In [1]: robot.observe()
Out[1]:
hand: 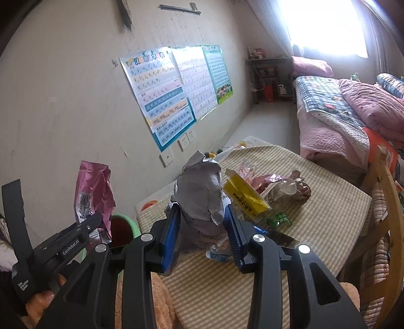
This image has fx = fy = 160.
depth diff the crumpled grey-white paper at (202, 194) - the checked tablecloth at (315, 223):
-151 mm
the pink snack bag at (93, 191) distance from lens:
176 mm
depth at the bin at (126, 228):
433 mm
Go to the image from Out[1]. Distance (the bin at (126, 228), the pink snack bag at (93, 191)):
313 mm
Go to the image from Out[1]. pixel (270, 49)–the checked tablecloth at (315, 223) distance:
2668 mm
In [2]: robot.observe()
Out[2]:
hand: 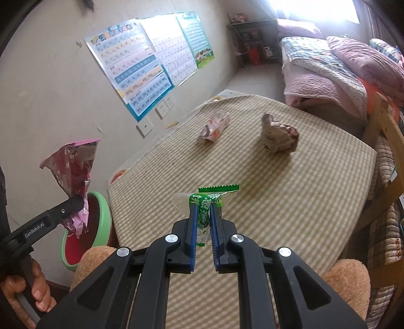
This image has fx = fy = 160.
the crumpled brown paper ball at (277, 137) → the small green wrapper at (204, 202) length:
196 mm
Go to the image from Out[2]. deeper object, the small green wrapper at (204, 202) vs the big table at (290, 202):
The big table
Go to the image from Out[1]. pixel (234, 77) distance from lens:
1537 mm
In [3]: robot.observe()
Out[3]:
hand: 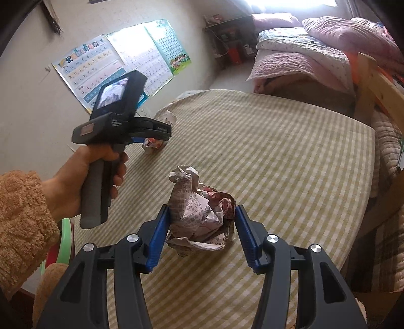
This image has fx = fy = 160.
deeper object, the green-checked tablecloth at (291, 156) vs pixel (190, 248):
The green-checked tablecloth at (291, 156)
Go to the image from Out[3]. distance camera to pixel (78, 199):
136 mm
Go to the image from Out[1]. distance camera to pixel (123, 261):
62 mm
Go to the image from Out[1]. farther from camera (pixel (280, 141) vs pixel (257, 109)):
Pixel (257, 109)
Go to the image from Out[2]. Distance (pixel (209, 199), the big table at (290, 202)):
164 mm
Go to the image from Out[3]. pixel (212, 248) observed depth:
101 mm
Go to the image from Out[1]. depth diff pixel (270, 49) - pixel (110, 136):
1133 mm
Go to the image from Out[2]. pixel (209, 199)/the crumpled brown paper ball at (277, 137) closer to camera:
Pixel (209, 199)
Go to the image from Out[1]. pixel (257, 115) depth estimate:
1845 mm
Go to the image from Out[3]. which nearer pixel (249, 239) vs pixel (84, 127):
Pixel (249, 239)
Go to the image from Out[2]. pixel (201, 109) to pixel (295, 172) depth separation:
225 mm
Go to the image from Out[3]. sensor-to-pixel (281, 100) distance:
246 mm
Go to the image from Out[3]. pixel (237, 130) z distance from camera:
245 mm
